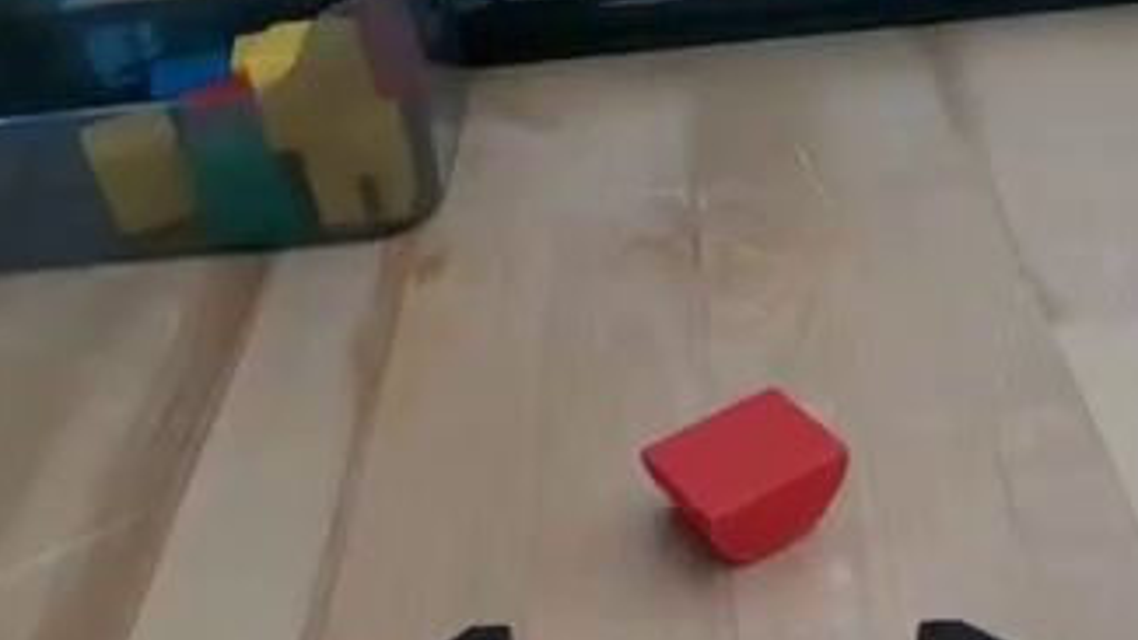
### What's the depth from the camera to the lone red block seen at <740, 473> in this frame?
Roughly 25.4 centimetres from the viewpoint.

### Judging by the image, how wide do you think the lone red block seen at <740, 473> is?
4.2 centimetres, roughly.

